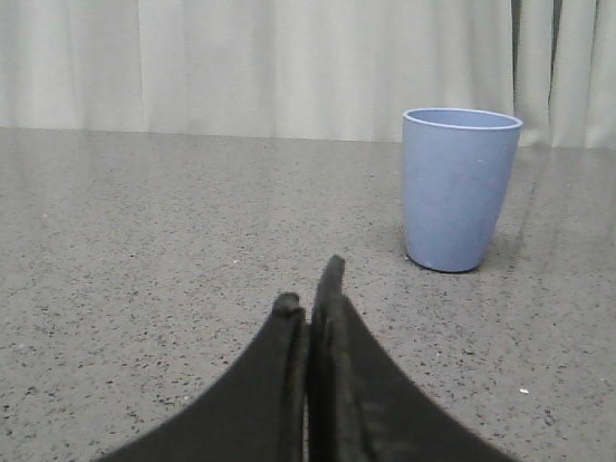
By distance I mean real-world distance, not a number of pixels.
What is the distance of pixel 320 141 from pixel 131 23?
0.296 metres

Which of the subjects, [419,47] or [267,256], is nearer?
[267,256]

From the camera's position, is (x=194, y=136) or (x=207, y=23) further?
(x=194, y=136)

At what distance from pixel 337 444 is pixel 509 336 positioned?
0.263 m

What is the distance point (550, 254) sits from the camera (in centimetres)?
42.3

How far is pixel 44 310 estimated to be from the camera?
0.323m

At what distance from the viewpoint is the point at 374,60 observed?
2.437 feet

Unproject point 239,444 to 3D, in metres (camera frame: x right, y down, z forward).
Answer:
(-0.008, 0.024, 0.064)

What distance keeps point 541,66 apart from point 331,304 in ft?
2.451

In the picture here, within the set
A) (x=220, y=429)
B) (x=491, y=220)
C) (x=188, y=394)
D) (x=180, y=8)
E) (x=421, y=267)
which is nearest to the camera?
(x=220, y=429)

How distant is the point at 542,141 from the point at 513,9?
0.626 feet

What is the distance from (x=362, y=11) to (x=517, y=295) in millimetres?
495

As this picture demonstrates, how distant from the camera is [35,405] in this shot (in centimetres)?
24.8

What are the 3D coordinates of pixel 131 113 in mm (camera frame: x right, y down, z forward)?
(-247, -165, 768)

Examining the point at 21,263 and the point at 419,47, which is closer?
the point at 21,263

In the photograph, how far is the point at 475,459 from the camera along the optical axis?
0.065 meters

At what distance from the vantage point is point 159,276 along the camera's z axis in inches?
14.52

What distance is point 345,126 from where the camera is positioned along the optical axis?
78.1 cm

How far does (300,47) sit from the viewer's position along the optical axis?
2.424 feet

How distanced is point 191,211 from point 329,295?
0.388 meters

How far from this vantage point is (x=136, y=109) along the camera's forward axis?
766 mm

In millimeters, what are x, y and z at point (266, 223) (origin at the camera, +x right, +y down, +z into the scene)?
(-36, -6, 466)

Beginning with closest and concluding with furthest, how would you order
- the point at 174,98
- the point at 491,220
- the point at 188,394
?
the point at 188,394, the point at 491,220, the point at 174,98
